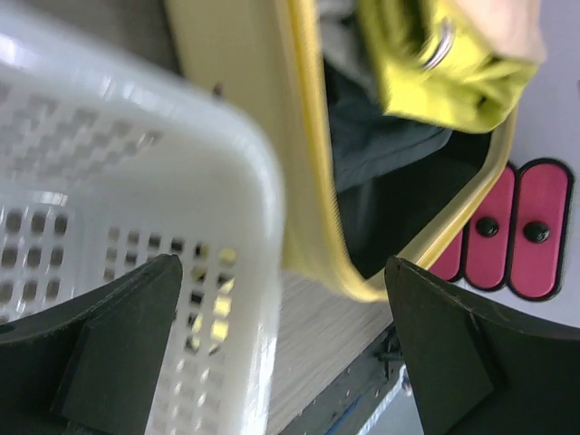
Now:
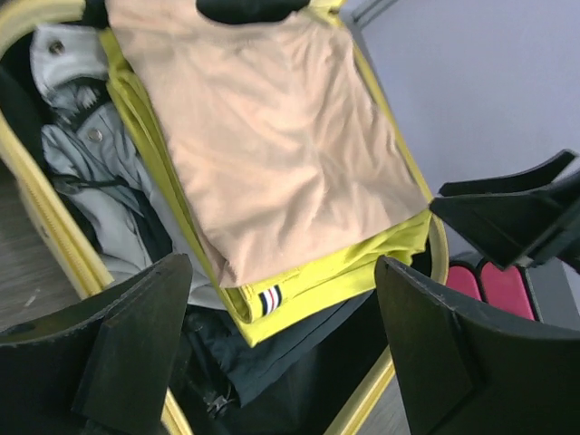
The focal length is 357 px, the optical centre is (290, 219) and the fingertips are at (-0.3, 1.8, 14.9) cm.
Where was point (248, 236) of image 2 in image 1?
out of view
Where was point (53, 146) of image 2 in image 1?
out of view
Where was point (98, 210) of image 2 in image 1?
out of view
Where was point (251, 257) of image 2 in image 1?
out of view
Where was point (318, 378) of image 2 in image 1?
[377, 211]
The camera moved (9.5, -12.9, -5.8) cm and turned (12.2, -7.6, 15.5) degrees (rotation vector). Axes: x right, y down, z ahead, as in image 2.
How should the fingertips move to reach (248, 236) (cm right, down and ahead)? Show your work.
In image 1: out of view, so can't triangulate
Estimated depth: about 24.3 cm
Right of the camera = (x - centre x) * depth / focal length = (248 - 290) * 24.3 / 357 = -2.9 cm
Down from the camera = (y - centre y) * depth / focal length = (236 - 219) * 24.3 / 357 = 1.2 cm
Offset = (right, down, depth) - fingertips = (-2.9, 1.2, 24.3) - (-0.3, 1.8, 14.9) = (-2.6, -0.6, 9.4) cm
Between the fingers? no
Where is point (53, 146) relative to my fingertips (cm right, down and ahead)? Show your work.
In image 1: out of view, so can't triangulate
Estimated depth: about 25.9 cm
Right of the camera: about -17.4 cm
Down from the camera: about -5.4 cm
Offset = (right, down, depth) - fingertips = (-17.4, -5.4, 25.9) - (-0.3, 1.8, 14.9) = (-17.1, -7.2, 11.0) cm
Between the fingers? no
